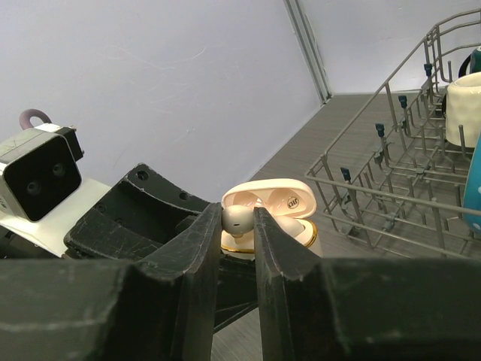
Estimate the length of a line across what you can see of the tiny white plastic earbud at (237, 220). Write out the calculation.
Actual size ≈ 1.7 cm
Opposite edges: (237, 204), (237, 237)
Size in pixels = 237 - 204 = 33 px
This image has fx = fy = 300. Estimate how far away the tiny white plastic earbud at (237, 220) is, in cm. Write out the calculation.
Depth = focal length · actual size / size in pixels = 300 · 1.7 / 33 = 15.5 cm
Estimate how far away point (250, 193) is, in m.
0.157
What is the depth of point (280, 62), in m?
0.792
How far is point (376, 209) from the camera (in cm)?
47.9
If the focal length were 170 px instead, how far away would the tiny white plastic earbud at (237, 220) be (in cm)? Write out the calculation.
Depth = focal length · actual size / size in pixels = 170 · 1.7 / 33 = 8.8 cm
